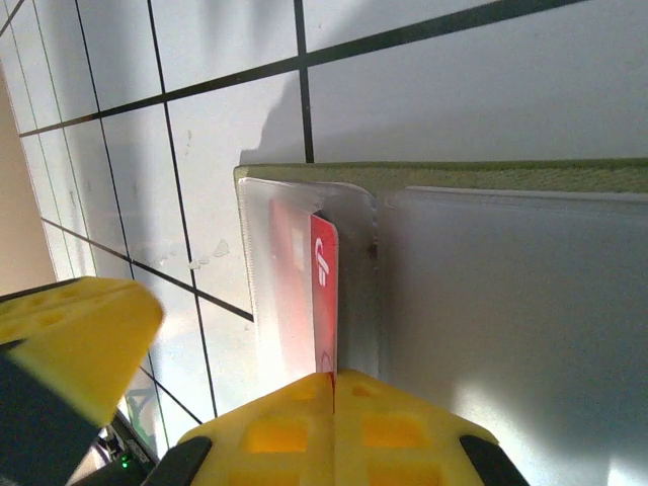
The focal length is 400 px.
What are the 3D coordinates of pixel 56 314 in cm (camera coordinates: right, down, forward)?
(-8.6, 2.1, 12.7)

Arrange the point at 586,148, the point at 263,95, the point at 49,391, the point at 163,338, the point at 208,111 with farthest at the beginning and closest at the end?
the point at 163,338 > the point at 208,111 > the point at 263,95 > the point at 49,391 > the point at 586,148

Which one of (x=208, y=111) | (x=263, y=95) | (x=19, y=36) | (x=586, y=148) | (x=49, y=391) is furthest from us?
(x=19, y=36)

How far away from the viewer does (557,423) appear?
91 mm

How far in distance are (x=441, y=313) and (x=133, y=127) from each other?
20.5 cm

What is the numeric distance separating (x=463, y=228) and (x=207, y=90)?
0.122 m

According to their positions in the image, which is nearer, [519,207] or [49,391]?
[519,207]

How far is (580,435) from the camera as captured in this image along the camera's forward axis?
0.288 ft

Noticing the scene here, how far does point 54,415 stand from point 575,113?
0.494 ft

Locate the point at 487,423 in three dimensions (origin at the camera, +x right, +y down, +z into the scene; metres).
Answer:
(0.043, 0.046, 0.104)

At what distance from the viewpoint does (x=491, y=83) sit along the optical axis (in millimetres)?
85

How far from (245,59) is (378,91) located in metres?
0.061

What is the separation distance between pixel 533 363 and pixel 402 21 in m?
0.087

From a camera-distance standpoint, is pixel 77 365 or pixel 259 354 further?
pixel 259 354

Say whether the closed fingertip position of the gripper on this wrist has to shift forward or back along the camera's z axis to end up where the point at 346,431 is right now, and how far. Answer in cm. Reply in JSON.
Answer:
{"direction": "back", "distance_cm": 2.9}

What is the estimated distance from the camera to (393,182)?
106mm

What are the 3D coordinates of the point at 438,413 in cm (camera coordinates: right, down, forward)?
(2.0, 2.9, 6.9)

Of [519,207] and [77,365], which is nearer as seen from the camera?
[519,207]

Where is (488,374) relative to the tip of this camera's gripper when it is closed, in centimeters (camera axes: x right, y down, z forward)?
(3.9, -0.3, 0.7)

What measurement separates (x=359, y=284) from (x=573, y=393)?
0.057 m

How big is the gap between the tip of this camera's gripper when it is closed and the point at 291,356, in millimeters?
69

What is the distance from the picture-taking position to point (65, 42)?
0.275 meters

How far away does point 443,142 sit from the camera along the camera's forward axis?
9.6 centimetres

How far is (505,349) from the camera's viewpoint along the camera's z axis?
0.095 metres

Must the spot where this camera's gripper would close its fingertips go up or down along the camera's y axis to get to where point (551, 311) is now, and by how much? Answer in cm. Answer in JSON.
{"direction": "up", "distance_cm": 2.1}

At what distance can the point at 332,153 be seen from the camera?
0.122 m

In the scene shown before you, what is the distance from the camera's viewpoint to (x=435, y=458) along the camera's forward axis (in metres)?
0.057
